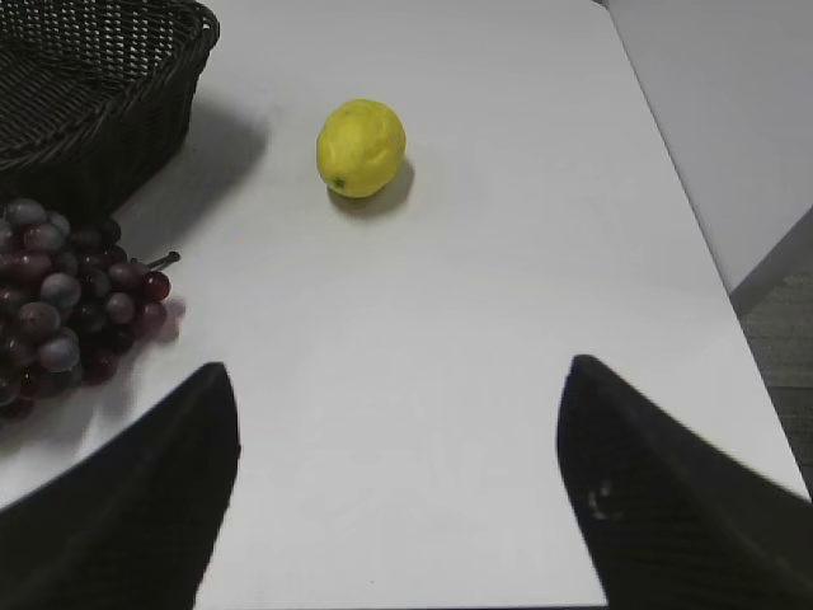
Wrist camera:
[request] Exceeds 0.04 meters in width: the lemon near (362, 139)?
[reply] yes
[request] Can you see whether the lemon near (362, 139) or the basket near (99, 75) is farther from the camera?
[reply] the basket
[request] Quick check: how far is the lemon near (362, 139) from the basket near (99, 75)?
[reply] 23.2 centimeters
